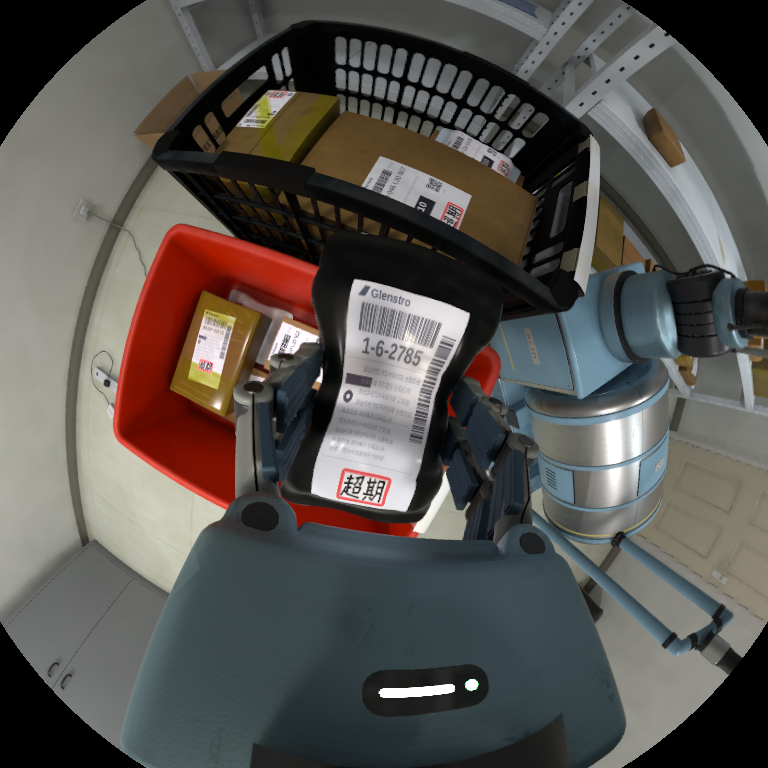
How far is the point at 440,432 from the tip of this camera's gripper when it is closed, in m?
0.034

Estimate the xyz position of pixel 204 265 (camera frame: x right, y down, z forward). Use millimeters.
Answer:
(-338, -223, 402)

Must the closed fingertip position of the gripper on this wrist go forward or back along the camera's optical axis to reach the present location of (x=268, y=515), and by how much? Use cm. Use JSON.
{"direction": "back", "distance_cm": 10.2}

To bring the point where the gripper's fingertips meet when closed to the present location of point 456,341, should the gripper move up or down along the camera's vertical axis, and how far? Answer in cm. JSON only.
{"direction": "up", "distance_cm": 3.6}

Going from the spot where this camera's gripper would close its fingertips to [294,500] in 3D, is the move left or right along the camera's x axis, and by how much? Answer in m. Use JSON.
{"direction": "left", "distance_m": 0.068}

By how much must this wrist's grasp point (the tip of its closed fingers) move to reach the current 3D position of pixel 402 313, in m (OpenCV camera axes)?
(0.009, -0.050, -0.012)

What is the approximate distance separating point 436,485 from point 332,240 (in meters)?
0.165

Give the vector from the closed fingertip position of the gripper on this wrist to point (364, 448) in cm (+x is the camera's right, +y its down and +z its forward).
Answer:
(-1.1, 2.3, 0.4)

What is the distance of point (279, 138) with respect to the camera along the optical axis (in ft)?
0.777

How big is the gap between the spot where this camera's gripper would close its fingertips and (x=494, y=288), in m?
0.102

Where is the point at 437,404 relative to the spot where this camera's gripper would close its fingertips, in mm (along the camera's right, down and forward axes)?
(29, -3, -3)

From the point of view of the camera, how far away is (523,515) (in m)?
0.067

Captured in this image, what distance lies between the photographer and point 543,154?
1.004ft

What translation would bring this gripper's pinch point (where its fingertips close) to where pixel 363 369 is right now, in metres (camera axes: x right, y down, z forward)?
(-0.011, -0.021, -0.009)

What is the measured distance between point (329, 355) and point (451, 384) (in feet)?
0.223

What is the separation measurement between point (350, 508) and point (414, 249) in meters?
0.187

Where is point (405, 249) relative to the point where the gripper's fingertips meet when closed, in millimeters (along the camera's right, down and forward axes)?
(13, -93, -1)

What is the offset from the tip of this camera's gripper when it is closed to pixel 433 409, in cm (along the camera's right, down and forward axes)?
(2.7, 0.0, -0.4)

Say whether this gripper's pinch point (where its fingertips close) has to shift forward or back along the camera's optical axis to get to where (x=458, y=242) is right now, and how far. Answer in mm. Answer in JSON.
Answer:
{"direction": "forward", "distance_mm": 55}

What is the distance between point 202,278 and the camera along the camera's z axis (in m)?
0.415
